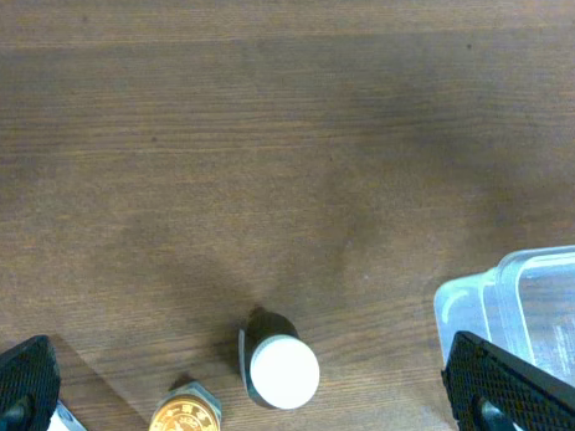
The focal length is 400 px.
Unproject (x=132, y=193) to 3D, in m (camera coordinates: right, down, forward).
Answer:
(-0.119, -0.017, 0.301)

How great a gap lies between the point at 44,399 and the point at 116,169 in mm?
244

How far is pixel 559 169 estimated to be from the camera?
0.363m

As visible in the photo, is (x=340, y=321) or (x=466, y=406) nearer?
(x=466, y=406)

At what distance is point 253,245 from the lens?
0.305 m

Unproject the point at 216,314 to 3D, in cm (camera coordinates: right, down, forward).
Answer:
(-5.1, 7.1, 28.7)

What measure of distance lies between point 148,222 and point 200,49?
0.523ft

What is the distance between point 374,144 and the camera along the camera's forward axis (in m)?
0.343

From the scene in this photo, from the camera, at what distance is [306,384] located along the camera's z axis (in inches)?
7.16

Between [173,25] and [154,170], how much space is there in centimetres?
13.7

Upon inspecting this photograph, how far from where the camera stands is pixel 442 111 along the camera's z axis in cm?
36.2

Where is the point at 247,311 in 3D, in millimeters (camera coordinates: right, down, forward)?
(-29, 69, 292)

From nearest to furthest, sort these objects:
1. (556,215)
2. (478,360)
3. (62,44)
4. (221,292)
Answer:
(478,360) < (221,292) < (62,44) < (556,215)

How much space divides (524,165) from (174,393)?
1.094ft

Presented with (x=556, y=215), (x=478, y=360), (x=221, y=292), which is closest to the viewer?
(x=478, y=360)

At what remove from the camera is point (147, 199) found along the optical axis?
0.301m

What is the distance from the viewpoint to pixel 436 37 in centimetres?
38.2

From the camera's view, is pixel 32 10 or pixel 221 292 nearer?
pixel 221 292

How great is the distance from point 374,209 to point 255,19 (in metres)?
0.200

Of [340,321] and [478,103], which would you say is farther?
[478,103]

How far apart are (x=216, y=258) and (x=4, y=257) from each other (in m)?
0.153

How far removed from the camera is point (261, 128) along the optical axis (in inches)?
13.05

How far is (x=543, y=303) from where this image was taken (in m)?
0.328
